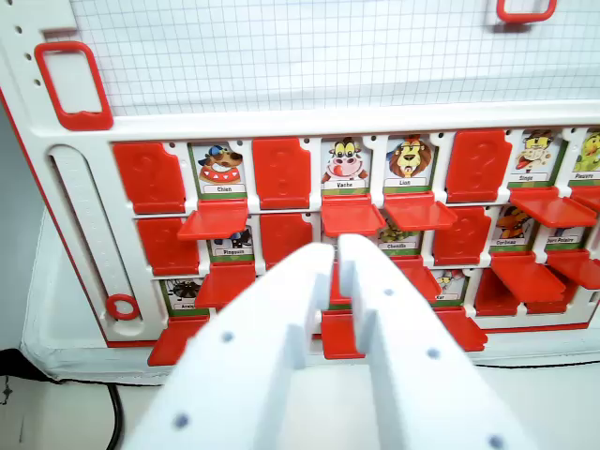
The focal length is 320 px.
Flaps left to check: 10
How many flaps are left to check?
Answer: 10 flaps
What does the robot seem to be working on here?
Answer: Flipping red flaps on a game board
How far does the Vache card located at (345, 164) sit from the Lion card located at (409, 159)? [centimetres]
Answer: 3.2 centimetres
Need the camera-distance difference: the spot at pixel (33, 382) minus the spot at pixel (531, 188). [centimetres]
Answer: 5.0 centimetres
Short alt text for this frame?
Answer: Gripper over animal card flap board
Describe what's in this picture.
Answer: A white gripper reaches over a red and white game board with rows of red flaps, some open to show cartoon animal cards, below a gridded sheet.
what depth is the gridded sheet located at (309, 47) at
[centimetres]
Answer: 13.5 centimetres
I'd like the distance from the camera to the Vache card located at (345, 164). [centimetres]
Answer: 16.4 centimetres
